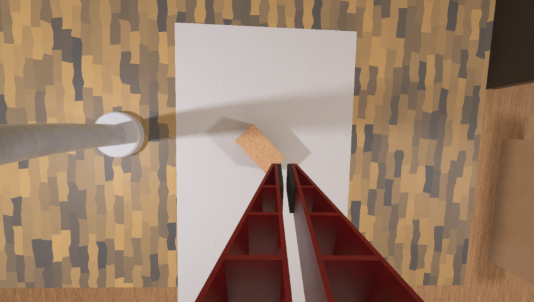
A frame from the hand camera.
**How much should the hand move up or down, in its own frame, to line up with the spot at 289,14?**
In the gripper's frame, the spot at 289,14's up/down displacement from the approach line is 12.6 cm up.

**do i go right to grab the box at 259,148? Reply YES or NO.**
NO

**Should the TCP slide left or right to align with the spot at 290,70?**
Compared with the jaws, the spot at 290,70 is off to the right.

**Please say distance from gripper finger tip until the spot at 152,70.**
The gap between the jaw tips and the spot at 152,70 is about 44.2 cm.

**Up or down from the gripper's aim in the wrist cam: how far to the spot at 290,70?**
To bring the jaws onto the spot at 290,70 vertically in the wrist view, the gripper should travel 2.1 cm up.

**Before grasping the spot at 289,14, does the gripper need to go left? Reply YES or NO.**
NO

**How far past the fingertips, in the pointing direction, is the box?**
The along-axis distance from the fingertips to the box works out to 27.5 cm.

